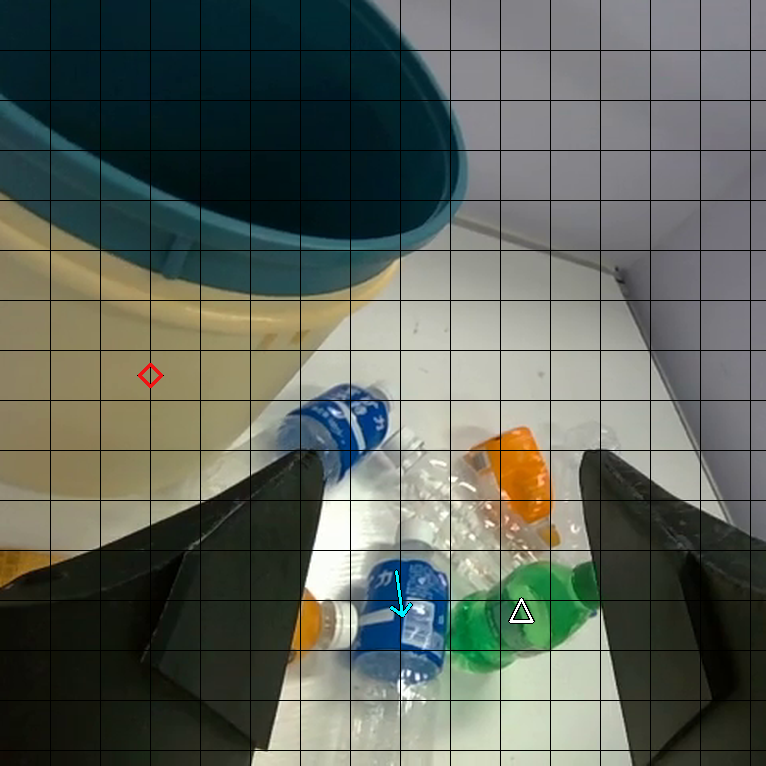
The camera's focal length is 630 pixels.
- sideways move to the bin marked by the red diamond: left by 0.137 m
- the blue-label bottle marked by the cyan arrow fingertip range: 0.310 m
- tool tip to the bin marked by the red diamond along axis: 0.098 m
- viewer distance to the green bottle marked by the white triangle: 0.442 m
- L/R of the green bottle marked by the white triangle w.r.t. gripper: right
